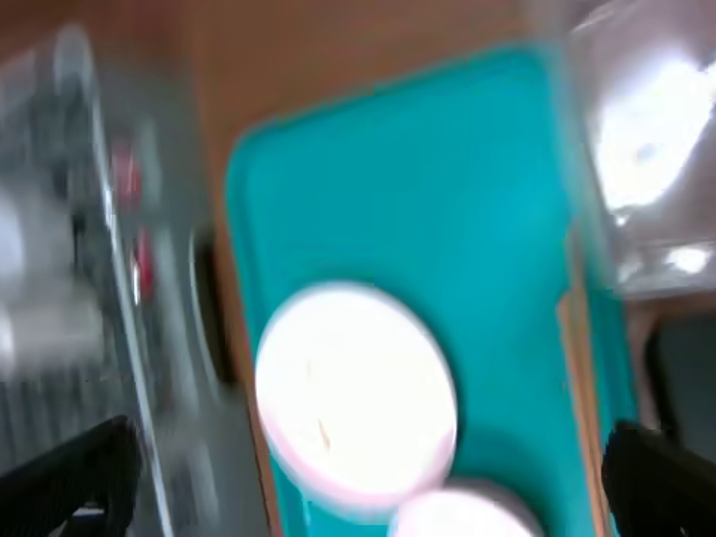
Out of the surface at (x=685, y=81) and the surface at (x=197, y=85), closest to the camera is the surface at (x=685, y=81).
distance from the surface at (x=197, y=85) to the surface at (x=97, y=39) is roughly 0.158 m
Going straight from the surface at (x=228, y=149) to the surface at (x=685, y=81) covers 0.361 m.
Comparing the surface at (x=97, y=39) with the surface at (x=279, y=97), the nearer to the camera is the surface at (x=279, y=97).
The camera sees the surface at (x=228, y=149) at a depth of 0.455 m.
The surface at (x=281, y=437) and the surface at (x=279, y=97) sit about 0.301 m from each other.
